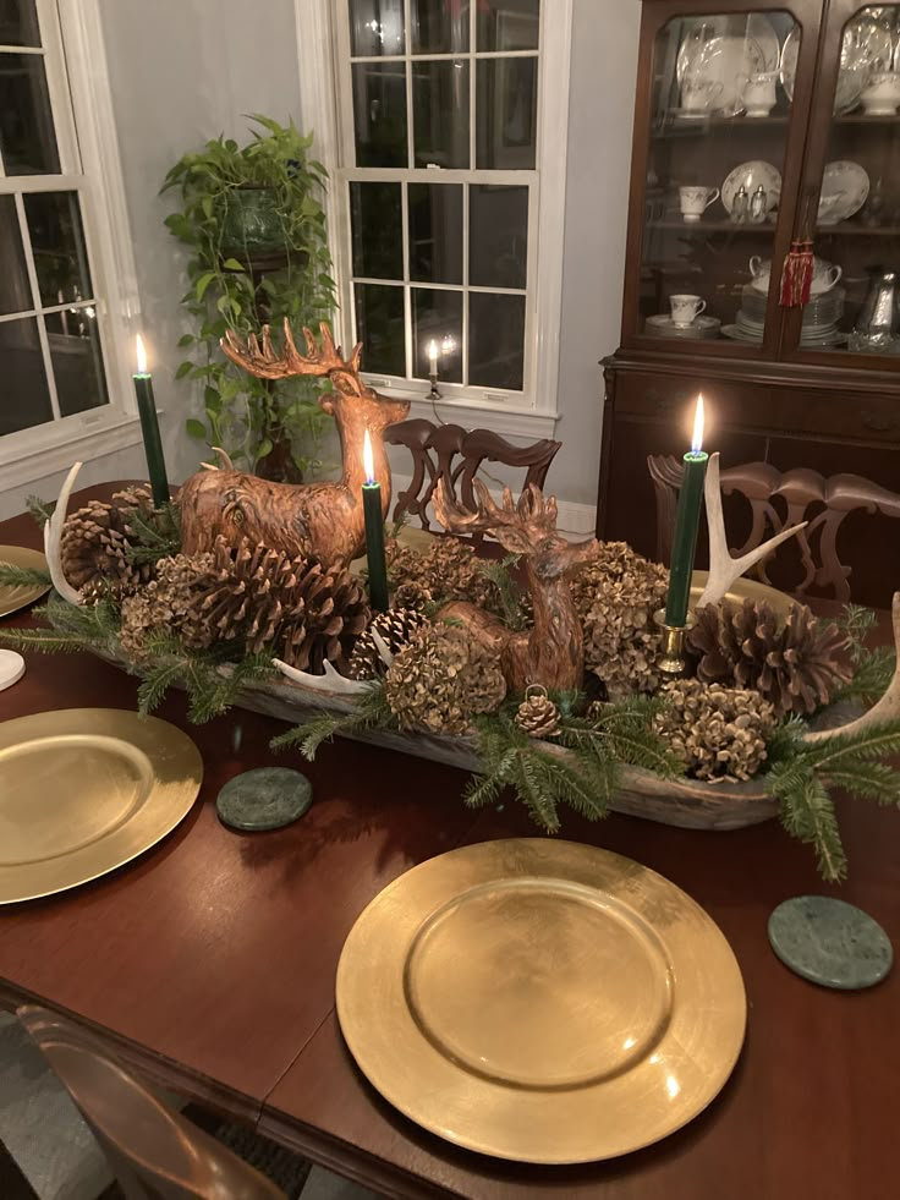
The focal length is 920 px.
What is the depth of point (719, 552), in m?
1.046
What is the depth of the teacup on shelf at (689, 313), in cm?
273.8
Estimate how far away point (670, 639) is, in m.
0.923
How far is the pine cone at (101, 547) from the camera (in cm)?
120.6
